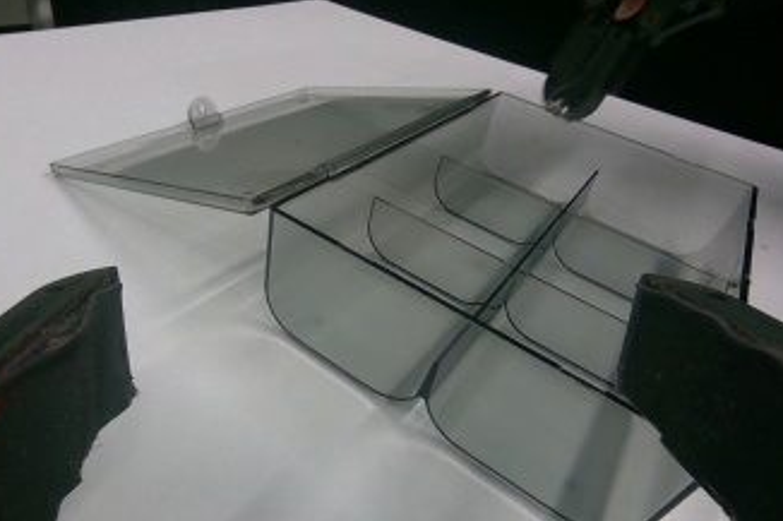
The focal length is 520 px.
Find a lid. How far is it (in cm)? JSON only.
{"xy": [243, 157], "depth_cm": 26.5}
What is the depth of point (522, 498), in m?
0.14
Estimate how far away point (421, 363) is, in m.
0.14
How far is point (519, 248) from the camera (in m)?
0.23
